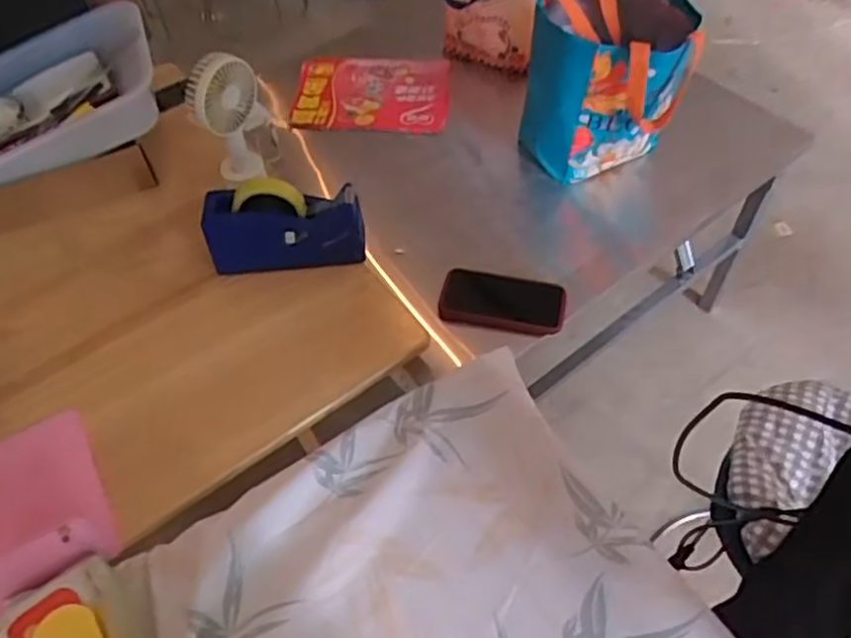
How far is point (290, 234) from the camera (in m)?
0.893
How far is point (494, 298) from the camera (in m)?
0.960
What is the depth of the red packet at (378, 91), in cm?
129.7
